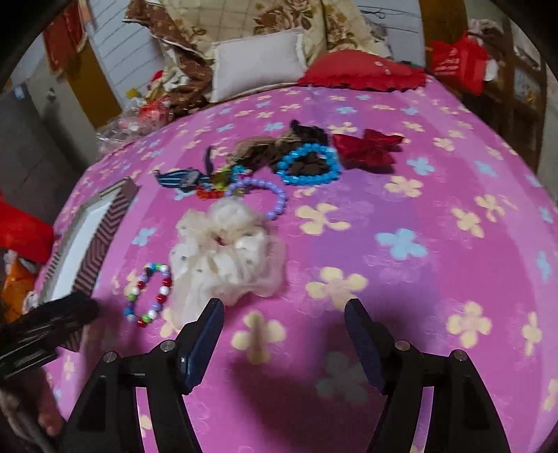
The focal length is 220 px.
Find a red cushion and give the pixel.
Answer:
[362,70]

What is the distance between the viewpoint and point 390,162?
7.93 inches

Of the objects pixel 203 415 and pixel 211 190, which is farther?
pixel 211 190

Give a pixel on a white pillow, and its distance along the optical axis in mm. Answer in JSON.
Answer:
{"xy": [258, 62], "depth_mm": 618}

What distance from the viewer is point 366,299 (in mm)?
148

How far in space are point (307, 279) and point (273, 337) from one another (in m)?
0.053

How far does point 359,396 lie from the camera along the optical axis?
0.361 feet

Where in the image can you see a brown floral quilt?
[279, 17]

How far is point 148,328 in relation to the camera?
0.570 feet

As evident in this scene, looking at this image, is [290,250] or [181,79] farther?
[181,79]

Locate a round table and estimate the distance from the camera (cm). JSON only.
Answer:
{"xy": [453, 167], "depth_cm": 20.2}

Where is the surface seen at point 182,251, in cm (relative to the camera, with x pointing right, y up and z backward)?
(-8.7, -0.4, -17.8)

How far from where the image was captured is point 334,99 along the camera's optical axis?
0.391 metres

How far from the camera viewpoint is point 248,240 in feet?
0.539

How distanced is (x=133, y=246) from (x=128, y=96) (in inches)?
47.80

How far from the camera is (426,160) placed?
21.8 cm

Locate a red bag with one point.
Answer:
[453, 59]

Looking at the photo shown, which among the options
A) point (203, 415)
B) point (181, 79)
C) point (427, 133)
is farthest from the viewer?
point (181, 79)

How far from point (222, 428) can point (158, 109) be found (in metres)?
1.086

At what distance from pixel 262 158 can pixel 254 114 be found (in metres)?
0.248

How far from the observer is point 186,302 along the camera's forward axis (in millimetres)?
146

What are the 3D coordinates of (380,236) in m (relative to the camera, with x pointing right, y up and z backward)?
(0.089, 0.009, -0.175)
